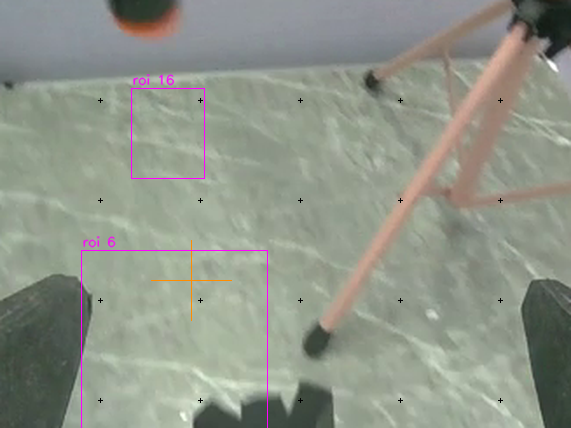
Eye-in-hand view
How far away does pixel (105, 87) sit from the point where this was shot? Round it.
81 cm

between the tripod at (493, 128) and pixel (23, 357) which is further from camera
the tripod at (493, 128)

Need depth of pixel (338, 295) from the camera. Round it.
68 cm

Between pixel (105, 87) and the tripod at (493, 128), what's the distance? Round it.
41 cm

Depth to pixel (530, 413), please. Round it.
63 cm

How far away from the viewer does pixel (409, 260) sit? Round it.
71 cm

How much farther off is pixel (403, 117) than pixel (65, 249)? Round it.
15 cm

